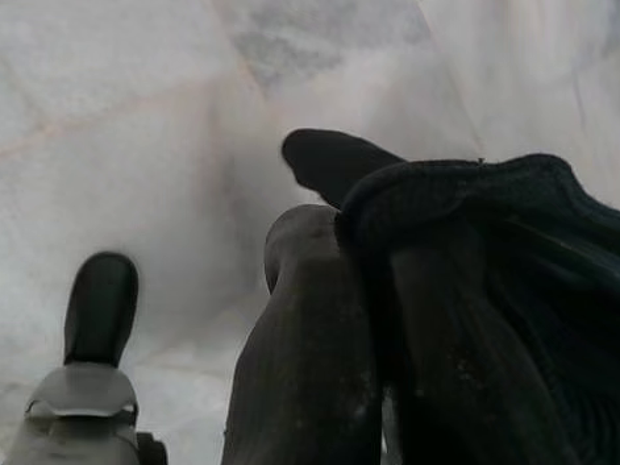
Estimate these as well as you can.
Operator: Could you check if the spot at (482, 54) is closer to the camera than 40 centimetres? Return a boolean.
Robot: False
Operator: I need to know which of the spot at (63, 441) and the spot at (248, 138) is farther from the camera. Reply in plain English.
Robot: I'd go with the spot at (248, 138).
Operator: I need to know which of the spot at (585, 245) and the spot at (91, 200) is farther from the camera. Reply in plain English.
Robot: My answer is the spot at (91, 200).
